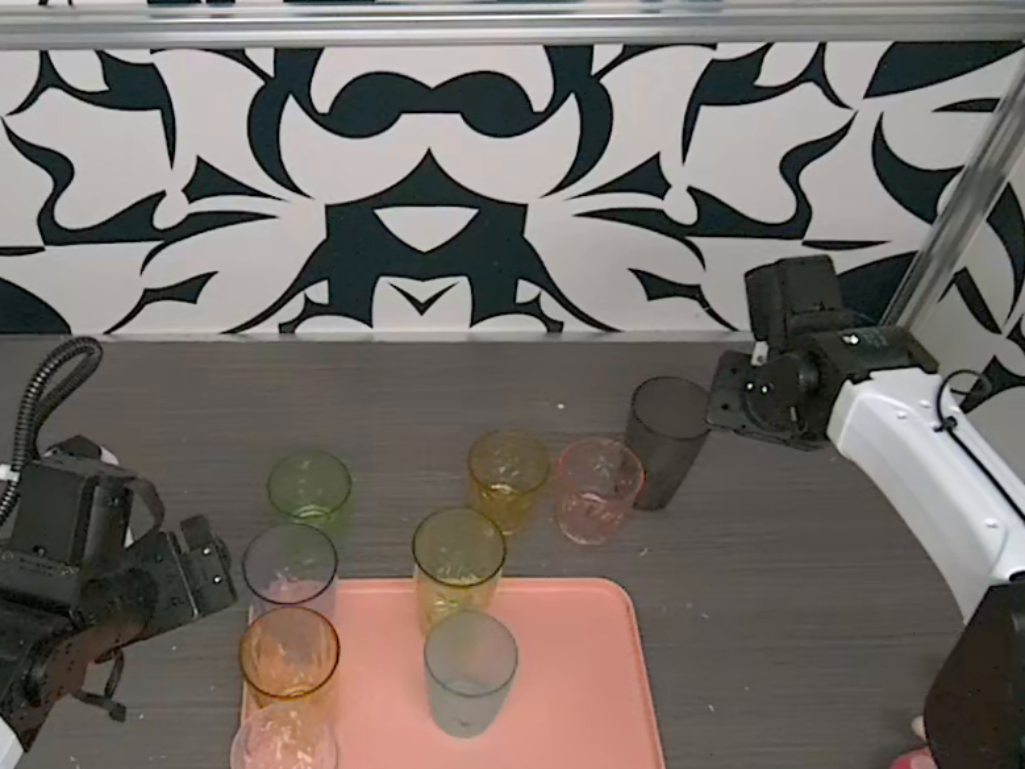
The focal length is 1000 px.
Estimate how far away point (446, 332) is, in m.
1.27
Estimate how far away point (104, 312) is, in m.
1.26
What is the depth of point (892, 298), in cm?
125.2
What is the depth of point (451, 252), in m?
1.19
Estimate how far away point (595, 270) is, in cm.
123.1
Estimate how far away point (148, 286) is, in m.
1.23
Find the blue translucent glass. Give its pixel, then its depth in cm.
(282, 561), 88.1 cm
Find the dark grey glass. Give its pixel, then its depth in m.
(673, 416), 0.991 m
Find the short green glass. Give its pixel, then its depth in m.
(303, 486), 1.024 m
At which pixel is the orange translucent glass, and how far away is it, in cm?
(283, 657), 88.4 cm
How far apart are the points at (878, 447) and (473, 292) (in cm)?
68.5
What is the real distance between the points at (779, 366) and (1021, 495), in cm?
17.9
